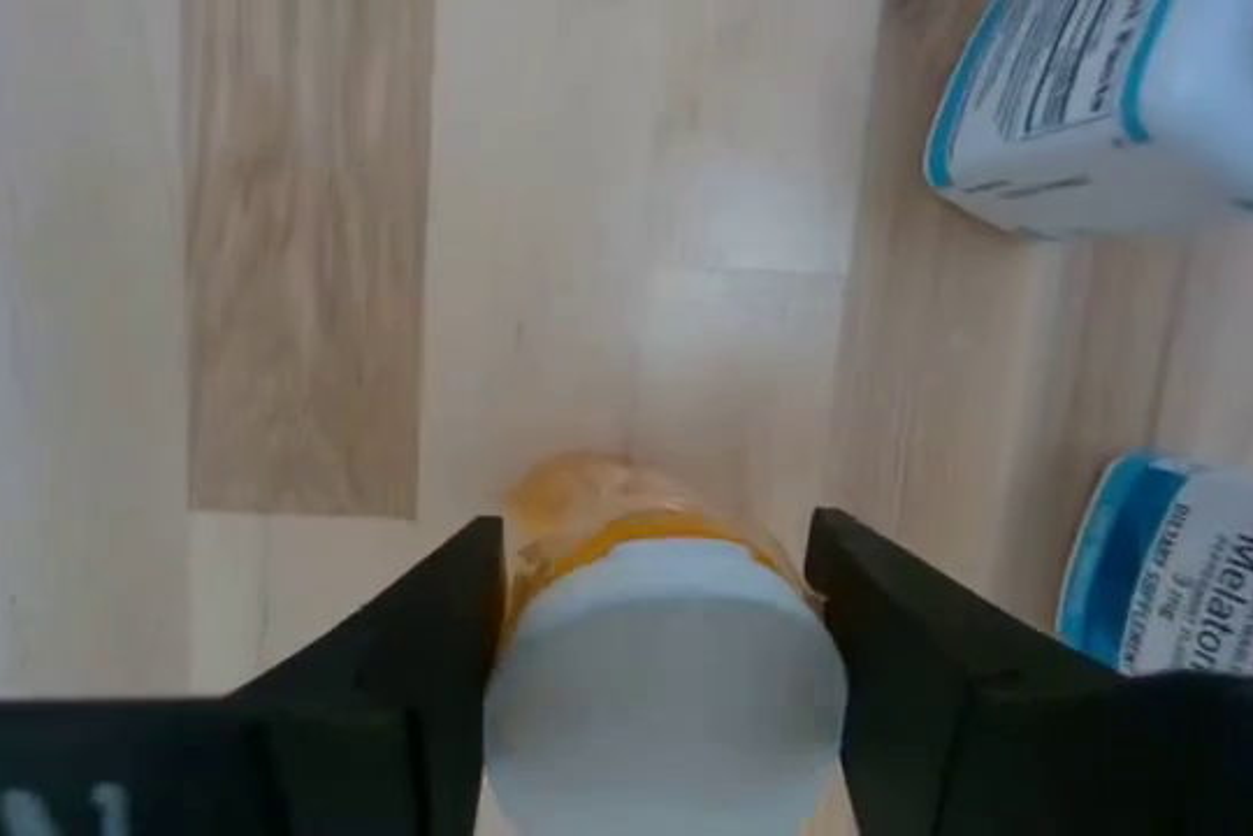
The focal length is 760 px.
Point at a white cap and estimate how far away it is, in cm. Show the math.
Pixel: (671, 688)
Edge pixels: (490, 687), (845, 687)
Apparent span = 845 - 490 = 355 px
Actual span ≈ 3.9 cm
Depth = focal length · actual span / apparent span = 760 · 3.9 / 355 = 8.3 cm
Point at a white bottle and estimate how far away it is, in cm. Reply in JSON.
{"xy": [1114, 128], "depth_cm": 10.6}
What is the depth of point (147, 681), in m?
0.16
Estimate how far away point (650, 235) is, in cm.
15.3
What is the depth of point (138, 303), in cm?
14.6
